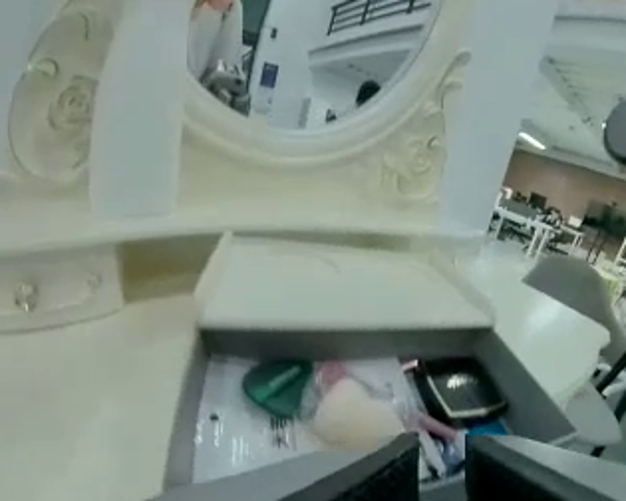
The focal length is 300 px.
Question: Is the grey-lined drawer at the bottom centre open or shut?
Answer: It is open.

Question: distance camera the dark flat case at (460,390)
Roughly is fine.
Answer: 20 cm

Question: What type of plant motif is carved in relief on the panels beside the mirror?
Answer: Floral

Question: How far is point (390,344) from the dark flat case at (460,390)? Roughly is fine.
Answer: 7 cm

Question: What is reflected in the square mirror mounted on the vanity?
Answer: The mirror is rounded, not square.

